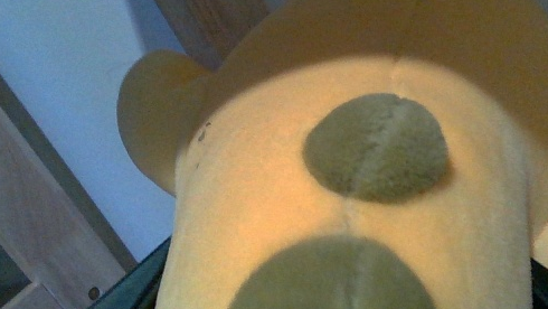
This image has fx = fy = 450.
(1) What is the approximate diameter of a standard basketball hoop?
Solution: A standard basketball hoop has an inside diameter of about 45 centimetres, or 18 inches.
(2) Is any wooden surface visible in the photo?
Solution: Yes, there is.
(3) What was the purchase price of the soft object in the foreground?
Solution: The photo cannot show that.
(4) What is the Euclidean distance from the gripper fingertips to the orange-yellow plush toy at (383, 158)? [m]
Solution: about 0.043 m
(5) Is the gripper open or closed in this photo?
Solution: This cannot be determined, because the gripper's jaws are not clearly visible.
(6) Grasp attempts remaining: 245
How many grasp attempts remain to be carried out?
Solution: 245 grasp attempts.
